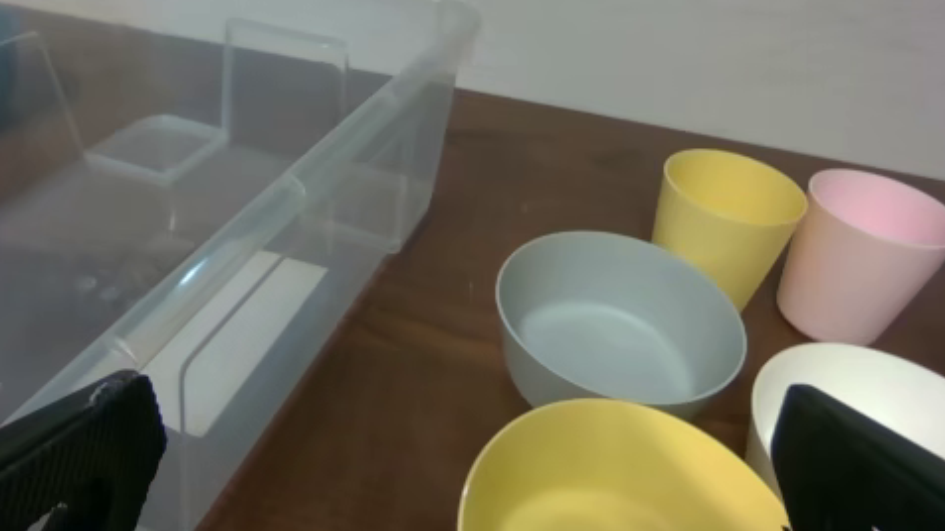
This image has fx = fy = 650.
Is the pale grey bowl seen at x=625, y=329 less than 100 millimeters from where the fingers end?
No
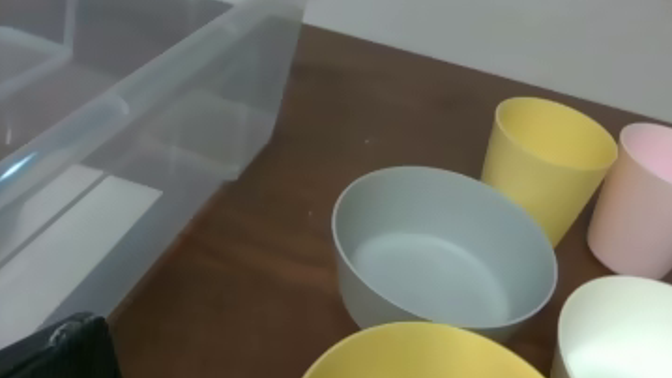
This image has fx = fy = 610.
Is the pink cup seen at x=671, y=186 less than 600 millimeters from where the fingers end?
Yes
